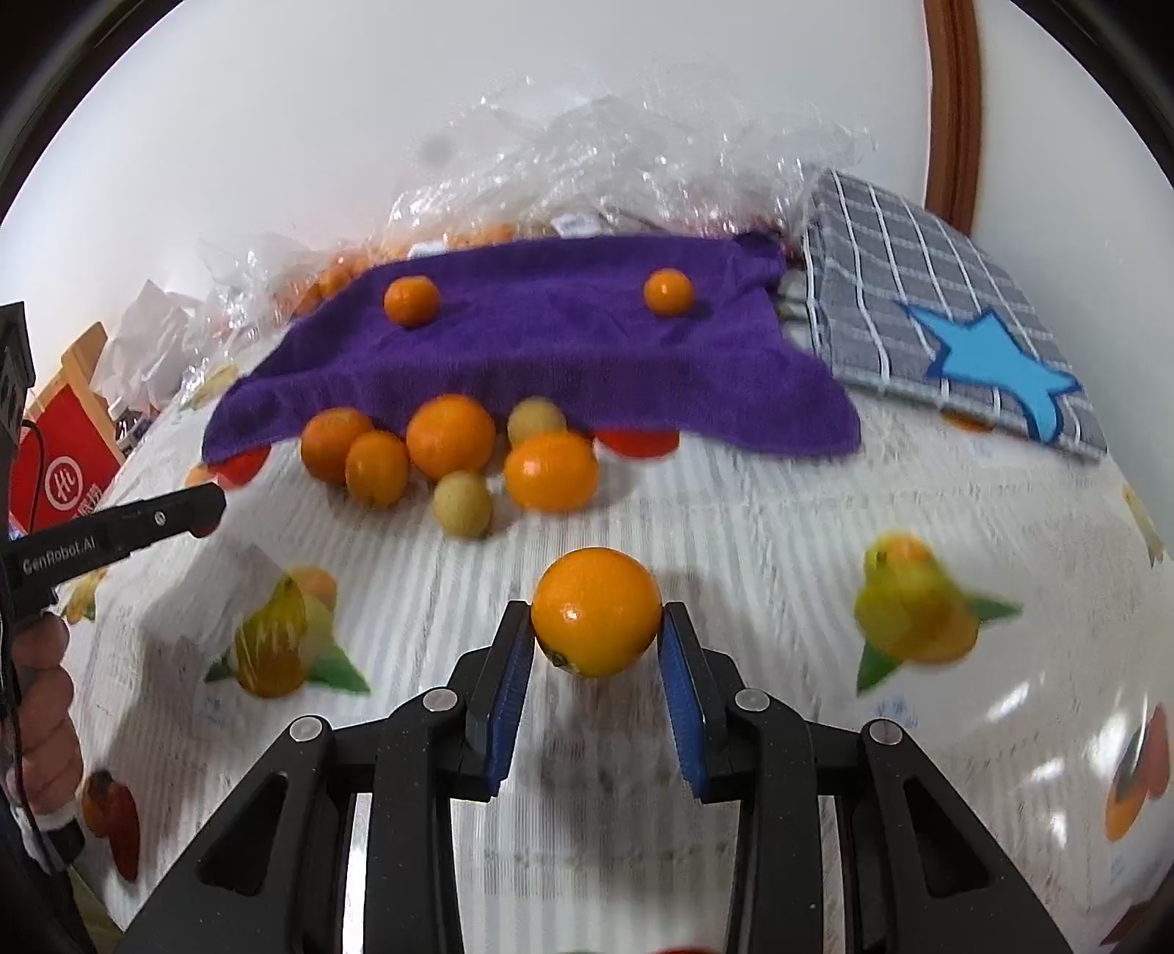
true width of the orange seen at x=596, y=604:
3 cm
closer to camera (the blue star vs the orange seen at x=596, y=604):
the orange
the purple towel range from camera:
29 cm
